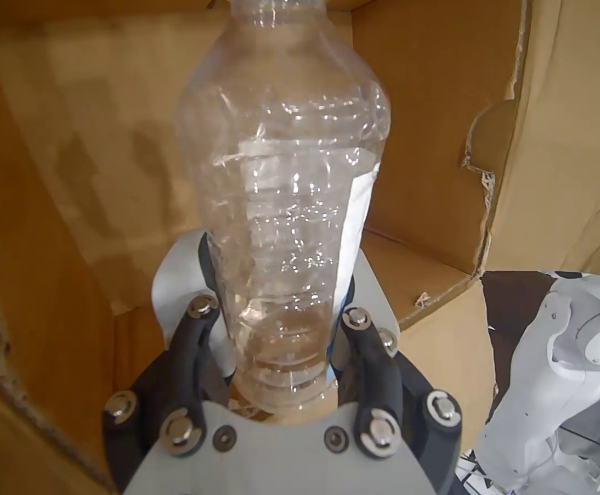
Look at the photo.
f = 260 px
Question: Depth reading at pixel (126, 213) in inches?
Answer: 7.9

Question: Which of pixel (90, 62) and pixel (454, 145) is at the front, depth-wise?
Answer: pixel (90, 62)

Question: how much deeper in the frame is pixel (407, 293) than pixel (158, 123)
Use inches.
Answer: 1.4

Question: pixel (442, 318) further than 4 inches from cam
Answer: Yes

